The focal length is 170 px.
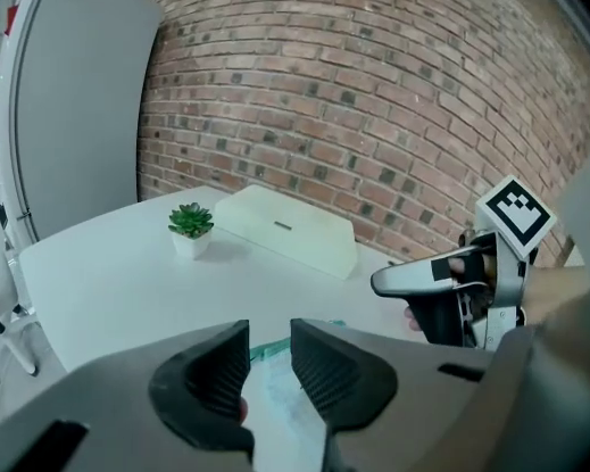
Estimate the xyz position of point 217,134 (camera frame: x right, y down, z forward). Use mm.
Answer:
(-263, -362, 516)

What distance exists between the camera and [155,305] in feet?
0.55

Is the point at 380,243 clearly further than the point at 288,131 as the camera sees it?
Yes

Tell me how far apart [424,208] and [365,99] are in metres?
0.37

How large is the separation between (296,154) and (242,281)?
417 mm

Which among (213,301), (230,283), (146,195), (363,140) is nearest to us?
(213,301)

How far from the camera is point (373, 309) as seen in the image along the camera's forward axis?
0.996 feet

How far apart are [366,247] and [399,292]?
43.9 centimetres

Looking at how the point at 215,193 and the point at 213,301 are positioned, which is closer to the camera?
the point at 213,301

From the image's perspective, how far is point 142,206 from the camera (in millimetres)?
333

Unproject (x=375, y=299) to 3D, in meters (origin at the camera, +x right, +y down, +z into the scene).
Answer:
(0.168, 0.129, 0.332)

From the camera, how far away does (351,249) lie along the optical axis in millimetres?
355

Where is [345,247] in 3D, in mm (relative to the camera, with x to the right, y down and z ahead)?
(103, 23, 352)

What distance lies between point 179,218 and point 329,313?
27.9 cm

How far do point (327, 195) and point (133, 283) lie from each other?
528mm

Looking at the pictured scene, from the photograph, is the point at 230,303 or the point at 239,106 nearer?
the point at 230,303

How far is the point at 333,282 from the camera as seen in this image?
1.104ft

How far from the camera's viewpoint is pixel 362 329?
0.841 feet

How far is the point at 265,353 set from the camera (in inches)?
6.31

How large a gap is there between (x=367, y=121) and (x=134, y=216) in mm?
652

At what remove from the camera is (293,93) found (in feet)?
1.41

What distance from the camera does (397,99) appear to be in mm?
385

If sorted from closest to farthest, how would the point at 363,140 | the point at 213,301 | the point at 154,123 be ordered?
1. the point at 213,301
2. the point at 363,140
3. the point at 154,123
